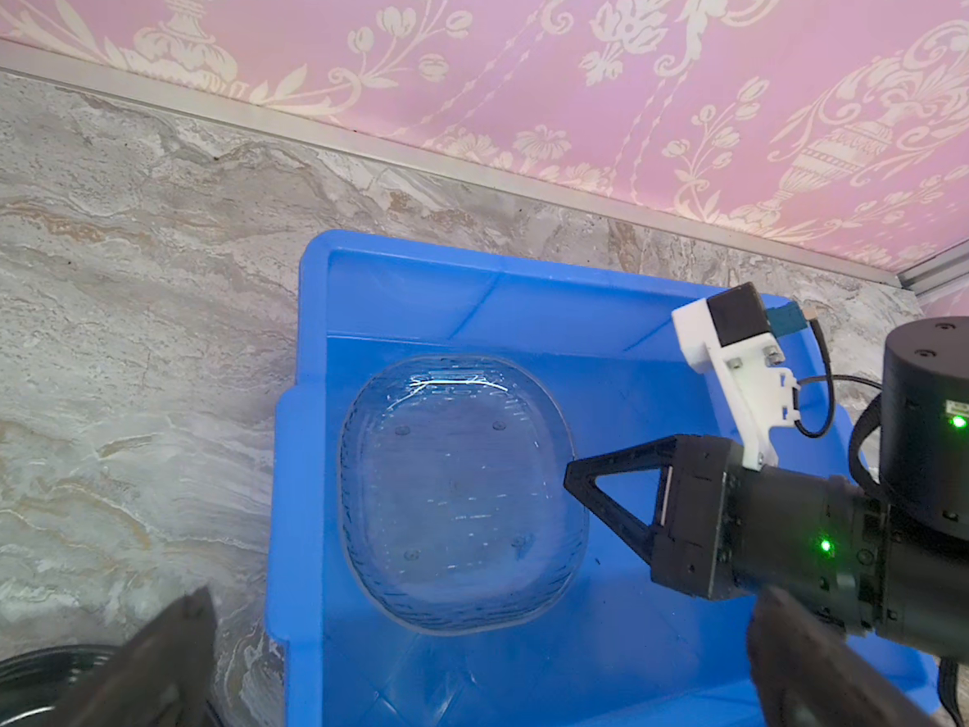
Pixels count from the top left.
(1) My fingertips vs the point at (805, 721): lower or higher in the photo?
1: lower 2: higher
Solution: 2
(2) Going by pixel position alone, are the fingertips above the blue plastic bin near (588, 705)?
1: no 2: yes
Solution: 2
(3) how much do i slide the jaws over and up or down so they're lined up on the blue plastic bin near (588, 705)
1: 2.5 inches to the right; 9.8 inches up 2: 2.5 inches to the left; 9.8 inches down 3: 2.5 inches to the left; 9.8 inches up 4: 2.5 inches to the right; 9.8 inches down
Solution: 4
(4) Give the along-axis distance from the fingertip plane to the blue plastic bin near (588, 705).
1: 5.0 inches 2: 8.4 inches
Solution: 1
